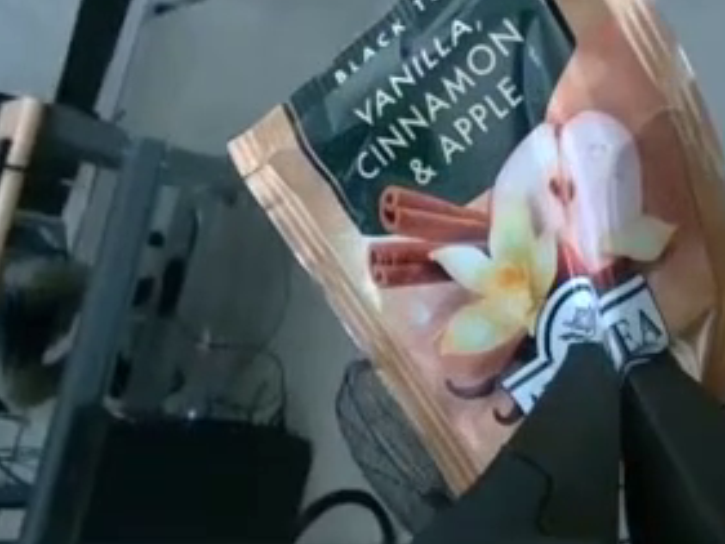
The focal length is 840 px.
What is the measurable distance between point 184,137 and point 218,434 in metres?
1.836

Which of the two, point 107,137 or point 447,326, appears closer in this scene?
point 447,326

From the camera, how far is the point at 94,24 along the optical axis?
4573 millimetres

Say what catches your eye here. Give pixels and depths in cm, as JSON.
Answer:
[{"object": "vanilla tea packet", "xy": [499, 199], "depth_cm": 11.4}]

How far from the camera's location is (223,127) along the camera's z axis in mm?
3507

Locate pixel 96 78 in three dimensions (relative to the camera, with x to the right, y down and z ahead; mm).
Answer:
(-1324, -999, 4631)

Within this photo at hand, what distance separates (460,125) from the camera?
115 millimetres

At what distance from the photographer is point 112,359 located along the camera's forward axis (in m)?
2.445

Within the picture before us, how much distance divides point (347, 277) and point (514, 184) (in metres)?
0.028

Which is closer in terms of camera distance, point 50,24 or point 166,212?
point 166,212

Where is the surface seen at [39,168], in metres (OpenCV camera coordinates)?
(-0.796, -0.265, 2.328)

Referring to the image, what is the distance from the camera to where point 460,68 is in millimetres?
114

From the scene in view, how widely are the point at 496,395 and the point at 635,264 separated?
27 mm

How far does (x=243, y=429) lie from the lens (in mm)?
2365

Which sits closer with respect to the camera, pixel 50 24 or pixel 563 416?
pixel 563 416

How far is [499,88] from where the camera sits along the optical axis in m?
0.112

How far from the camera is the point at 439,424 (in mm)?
119

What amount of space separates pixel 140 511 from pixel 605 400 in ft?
7.530
